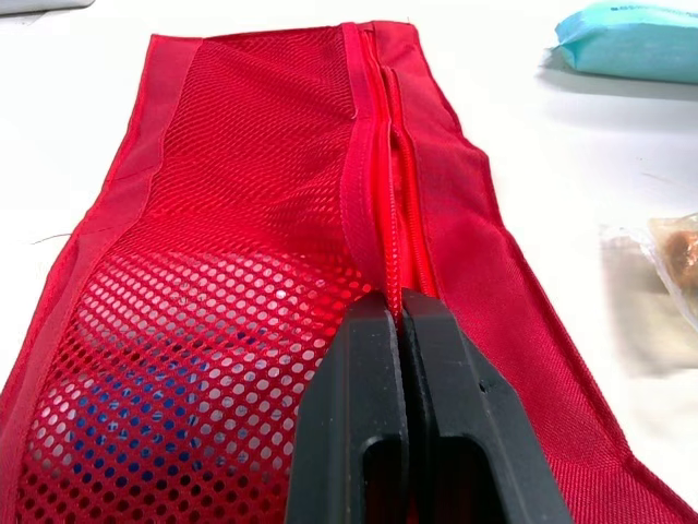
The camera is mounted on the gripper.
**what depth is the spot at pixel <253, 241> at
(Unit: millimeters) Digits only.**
132

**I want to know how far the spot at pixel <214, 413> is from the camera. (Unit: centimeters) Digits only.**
9.6

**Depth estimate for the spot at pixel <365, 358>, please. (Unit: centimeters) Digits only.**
6.5

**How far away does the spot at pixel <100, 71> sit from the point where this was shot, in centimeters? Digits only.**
27.3

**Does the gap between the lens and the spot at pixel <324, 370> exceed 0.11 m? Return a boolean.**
false

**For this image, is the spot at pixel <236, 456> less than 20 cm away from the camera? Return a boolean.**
true

